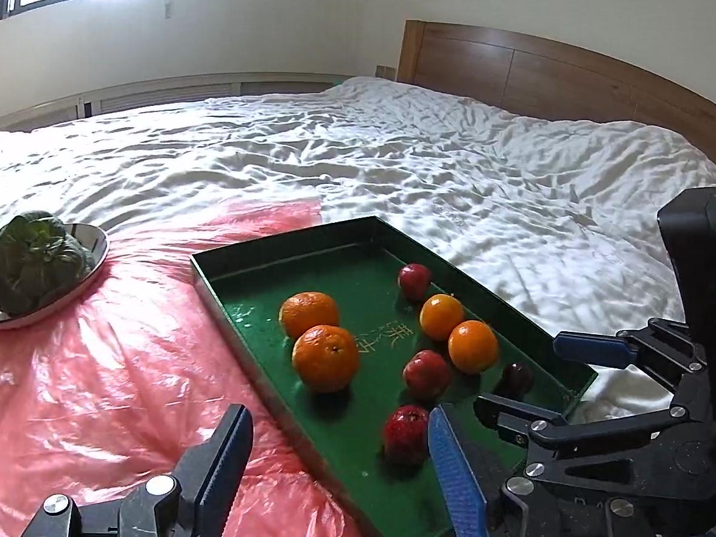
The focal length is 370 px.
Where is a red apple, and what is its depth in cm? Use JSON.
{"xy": [427, 375], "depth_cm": 24.3}
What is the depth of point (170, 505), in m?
0.071
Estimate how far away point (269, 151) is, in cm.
63.4
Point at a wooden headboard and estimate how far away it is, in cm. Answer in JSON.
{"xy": [579, 81], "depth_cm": 91.6}
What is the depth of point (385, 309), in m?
0.335
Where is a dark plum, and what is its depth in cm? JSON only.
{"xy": [517, 378], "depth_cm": 25.8}
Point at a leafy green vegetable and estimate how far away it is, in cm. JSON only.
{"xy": [28, 264], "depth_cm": 25.1}
